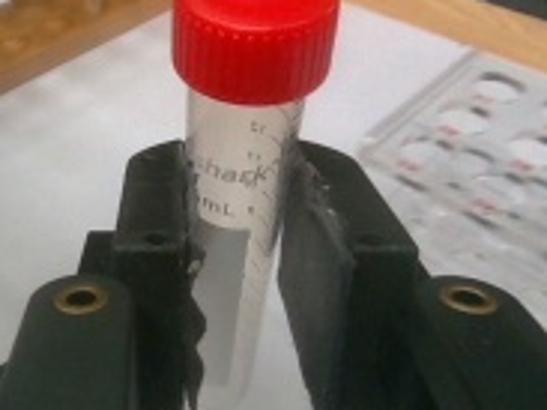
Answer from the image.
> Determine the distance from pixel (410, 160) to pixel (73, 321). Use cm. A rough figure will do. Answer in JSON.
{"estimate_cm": 16}
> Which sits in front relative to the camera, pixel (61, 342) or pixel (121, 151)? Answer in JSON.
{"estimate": "pixel (61, 342)"}
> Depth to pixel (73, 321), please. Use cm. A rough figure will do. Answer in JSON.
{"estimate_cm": 6}
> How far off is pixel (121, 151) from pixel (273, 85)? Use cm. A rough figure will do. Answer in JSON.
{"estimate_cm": 26}
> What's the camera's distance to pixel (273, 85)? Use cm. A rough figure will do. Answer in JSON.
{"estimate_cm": 7}
